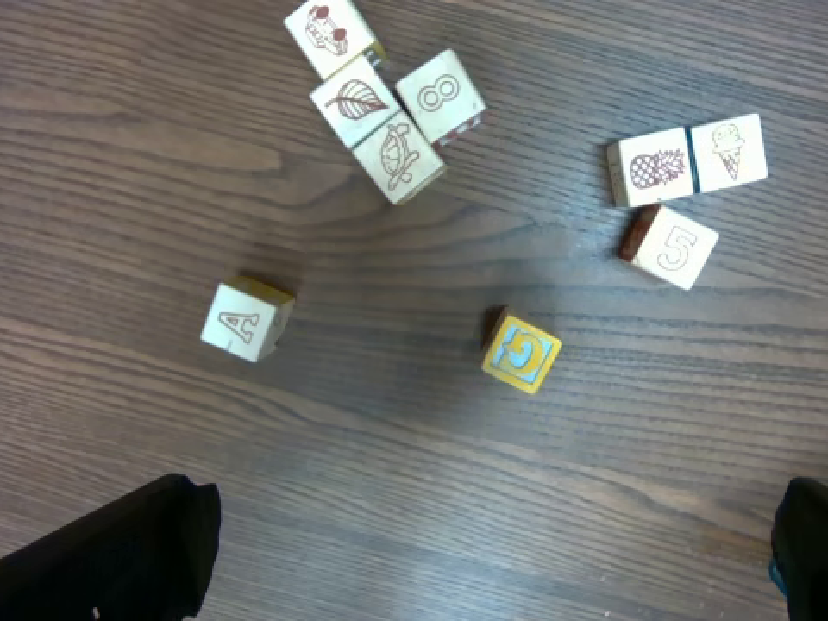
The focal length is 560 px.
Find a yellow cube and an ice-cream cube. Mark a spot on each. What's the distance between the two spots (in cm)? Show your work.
Yellow cube: at (521, 349), depth ≈ 26.5 cm
Ice-cream cube: at (730, 152), depth ≈ 24.7 cm
Offset across the image ≈ 12.7 cm
Depth offset = 26.5 - 24.7 = 1.8 cm
Distance = sqrt(offset across the image^2 + depth offset^2) = sqrt(12.7^2 + 1.8^2) = 12.8 cm
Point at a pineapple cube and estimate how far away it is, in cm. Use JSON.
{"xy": [651, 169], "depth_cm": 24.9}
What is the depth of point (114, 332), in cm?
30.0
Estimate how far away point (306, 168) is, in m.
0.283
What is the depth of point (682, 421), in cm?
30.1
